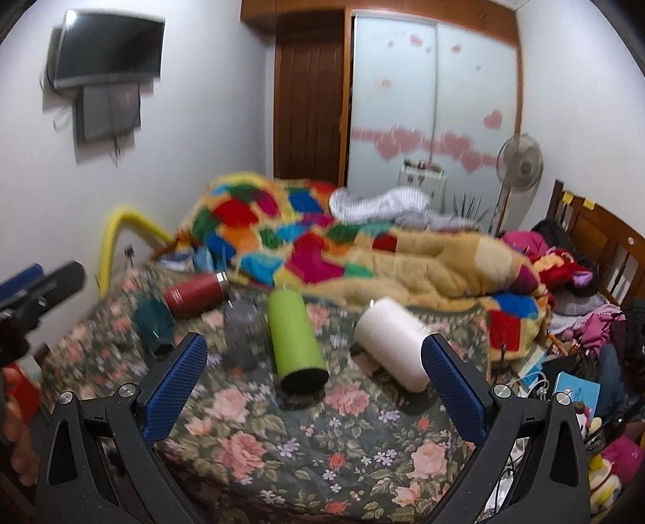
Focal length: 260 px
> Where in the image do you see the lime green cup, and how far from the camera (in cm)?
(x=295, y=339), 32.6 cm
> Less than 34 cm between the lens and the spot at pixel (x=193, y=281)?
No.
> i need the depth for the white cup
Estimated at 31.4 cm.
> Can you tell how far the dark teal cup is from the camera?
About 33.1 cm.
